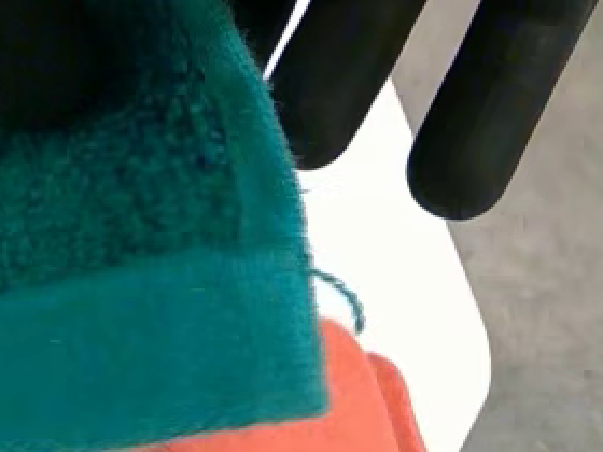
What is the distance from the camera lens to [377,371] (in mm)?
491

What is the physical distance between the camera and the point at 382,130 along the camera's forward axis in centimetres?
66.0

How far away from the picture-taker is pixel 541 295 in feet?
2.339

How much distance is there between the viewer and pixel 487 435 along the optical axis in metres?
0.783

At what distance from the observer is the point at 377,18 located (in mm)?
132

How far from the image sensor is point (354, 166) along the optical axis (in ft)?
1.979

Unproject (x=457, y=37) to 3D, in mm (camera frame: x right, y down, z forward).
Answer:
(118, -145, 665)

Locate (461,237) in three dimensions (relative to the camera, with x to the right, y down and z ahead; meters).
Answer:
(0.130, 0.009, 0.724)

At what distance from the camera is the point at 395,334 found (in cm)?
59.5

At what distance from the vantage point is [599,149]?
2.135ft

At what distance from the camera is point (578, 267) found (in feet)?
2.268
